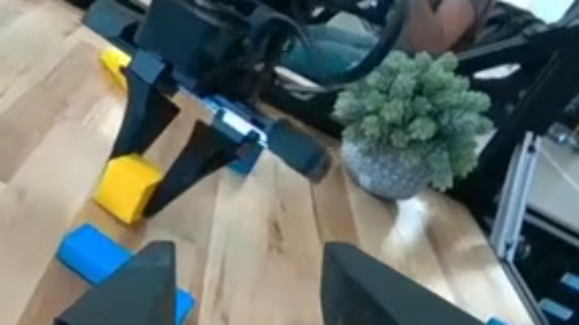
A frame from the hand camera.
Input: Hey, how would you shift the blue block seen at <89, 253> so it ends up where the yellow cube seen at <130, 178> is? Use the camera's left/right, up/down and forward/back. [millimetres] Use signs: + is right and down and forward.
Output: [16, -38, 57]
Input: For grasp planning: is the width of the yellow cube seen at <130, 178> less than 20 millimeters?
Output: no
